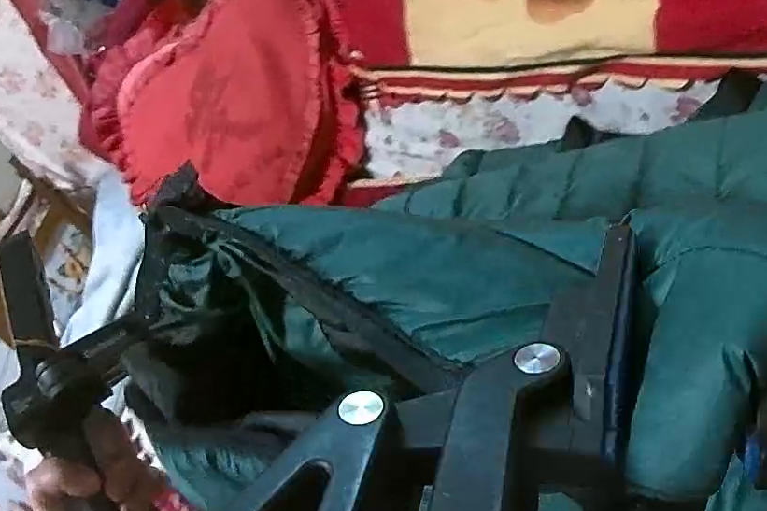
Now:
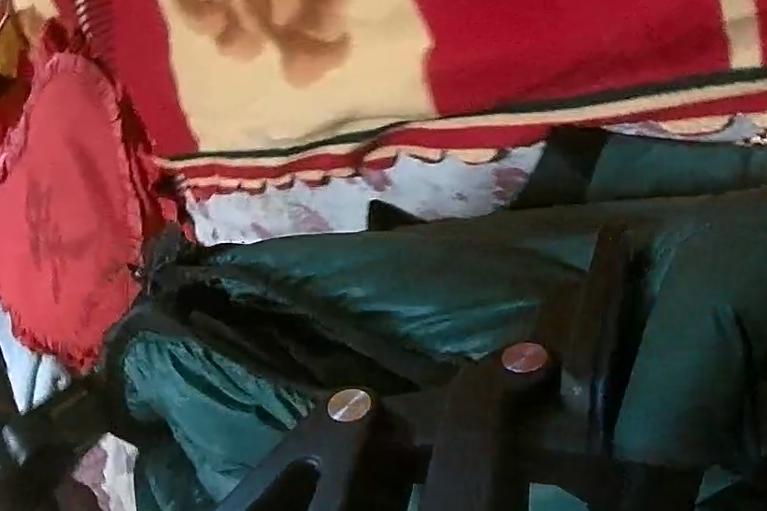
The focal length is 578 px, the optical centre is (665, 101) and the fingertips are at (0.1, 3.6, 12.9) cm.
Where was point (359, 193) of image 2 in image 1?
[563, 108]
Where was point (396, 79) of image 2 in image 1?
[630, 25]
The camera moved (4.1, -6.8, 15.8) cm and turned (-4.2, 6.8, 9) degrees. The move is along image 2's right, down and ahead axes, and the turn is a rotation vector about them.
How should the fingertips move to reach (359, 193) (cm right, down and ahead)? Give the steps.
Match in image 1: (563, 108)
Lens distortion: too large to triangulate
Depth by eye ~ 31.4 cm
Right of the camera ~ -18.7 cm
Down from the camera ~ 5.6 cm
From the fingertips = (right, down, depth) - fingertips = (-18.7, 5.6, 31.4) - (0.1, 3.6, 12.9) = (-18.8, 2.0, 18.5) cm
Between the fingers? no
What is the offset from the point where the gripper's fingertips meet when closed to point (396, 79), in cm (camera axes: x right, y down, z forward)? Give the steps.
Match in image 1: (630, 25)
Lens distortion: too large to triangulate
Depth by eye ~ 25.8 cm
Right of the camera ~ -13.0 cm
Down from the camera ~ -1.1 cm
From the fingertips = (right, down, depth) - fingertips = (-13.0, -1.1, 25.8) - (0.1, 3.6, 12.9) = (-13.1, -4.7, 12.9) cm
Between the fingers? no
